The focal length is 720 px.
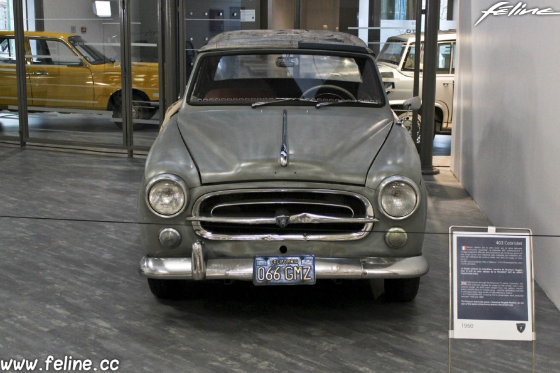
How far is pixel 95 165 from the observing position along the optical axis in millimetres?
10401

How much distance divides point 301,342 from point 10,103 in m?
10.3

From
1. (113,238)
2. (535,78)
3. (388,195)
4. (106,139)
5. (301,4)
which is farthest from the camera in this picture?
(106,139)

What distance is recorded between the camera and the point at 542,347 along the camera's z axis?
13.3 ft

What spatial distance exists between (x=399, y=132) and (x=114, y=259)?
2487mm

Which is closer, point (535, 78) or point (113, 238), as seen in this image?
point (535, 78)

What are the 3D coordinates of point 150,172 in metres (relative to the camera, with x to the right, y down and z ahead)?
(-0.77, -0.09, 4.30)

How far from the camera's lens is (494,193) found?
692 cm

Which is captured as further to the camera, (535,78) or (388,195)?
(535,78)

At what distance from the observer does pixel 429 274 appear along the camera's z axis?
5420 mm

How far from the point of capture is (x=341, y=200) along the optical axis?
4.21 meters

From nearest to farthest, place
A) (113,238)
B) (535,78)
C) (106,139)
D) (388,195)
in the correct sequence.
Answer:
(388,195), (535,78), (113,238), (106,139)

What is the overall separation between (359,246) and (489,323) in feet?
3.57

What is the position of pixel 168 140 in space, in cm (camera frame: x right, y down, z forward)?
(-72, -30, 466)

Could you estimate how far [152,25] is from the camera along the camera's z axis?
11132 mm

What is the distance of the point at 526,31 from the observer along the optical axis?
5725 mm

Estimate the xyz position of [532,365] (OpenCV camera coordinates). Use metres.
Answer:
(1.15, 0.82, 3.30)

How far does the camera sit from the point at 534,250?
529cm

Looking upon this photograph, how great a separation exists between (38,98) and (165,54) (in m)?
2.88

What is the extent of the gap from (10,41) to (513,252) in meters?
11.3

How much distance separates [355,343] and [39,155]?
8377mm

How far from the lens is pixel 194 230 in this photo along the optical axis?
4.19 m

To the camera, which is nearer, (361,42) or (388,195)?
(388,195)
